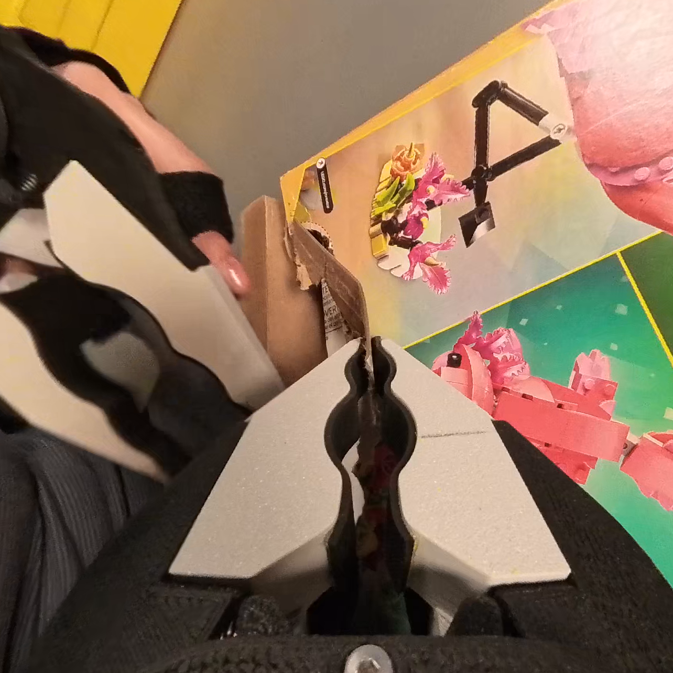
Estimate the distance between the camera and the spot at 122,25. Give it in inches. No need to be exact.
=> about 17 in
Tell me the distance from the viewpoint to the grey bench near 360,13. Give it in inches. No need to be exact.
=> about 12 in
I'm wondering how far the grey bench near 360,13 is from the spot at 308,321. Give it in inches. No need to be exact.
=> about 9 in
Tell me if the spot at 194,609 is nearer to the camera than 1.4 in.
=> no
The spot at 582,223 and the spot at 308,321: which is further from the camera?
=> the spot at 308,321
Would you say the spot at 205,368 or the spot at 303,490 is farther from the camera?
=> the spot at 205,368
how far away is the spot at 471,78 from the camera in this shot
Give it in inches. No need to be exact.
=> about 6 in
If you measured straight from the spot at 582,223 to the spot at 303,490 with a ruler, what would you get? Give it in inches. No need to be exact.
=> about 4 in
